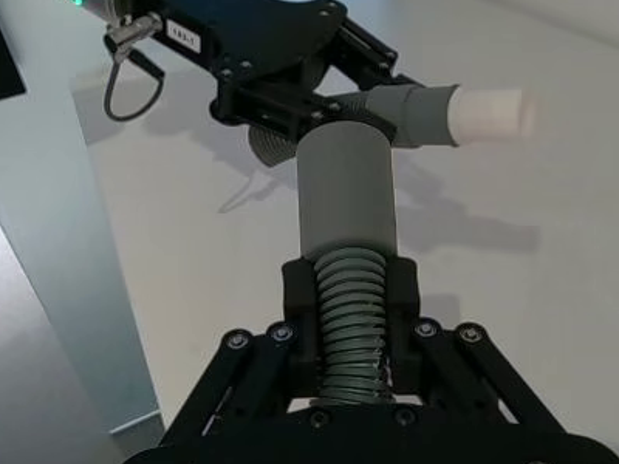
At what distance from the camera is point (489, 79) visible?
500 mm

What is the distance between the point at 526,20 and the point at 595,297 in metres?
0.350

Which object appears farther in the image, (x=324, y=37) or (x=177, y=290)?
(x=177, y=290)

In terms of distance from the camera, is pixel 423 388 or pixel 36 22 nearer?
pixel 423 388

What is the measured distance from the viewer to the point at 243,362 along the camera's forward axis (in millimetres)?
145

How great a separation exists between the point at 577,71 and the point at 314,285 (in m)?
0.408

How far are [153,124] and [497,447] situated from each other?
0.525m

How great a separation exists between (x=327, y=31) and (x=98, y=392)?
1183 millimetres

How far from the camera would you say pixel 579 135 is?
41.2 cm

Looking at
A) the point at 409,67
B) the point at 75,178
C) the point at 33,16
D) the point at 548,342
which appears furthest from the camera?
the point at 75,178

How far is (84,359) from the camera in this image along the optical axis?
1213mm

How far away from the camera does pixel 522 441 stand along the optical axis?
11.4 cm

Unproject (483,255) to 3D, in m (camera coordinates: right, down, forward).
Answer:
(0.102, 0.014, 0.356)

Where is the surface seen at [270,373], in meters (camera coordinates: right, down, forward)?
(-0.009, 0.032, 0.142)

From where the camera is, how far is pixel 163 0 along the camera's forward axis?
25.8 centimetres

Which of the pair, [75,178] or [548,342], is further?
[75,178]

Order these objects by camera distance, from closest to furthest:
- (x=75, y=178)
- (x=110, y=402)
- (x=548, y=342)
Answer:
1. (x=548, y=342)
2. (x=75, y=178)
3. (x=110, y=402)

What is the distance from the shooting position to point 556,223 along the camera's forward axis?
358mm

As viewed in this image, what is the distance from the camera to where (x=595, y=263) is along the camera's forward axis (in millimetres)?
329

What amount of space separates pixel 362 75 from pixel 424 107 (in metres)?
0.051

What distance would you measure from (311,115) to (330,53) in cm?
4.9

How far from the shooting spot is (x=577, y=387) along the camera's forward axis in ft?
0.925

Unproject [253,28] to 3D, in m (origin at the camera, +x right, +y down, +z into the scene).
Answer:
(-0.024, -0.087, 0.256)
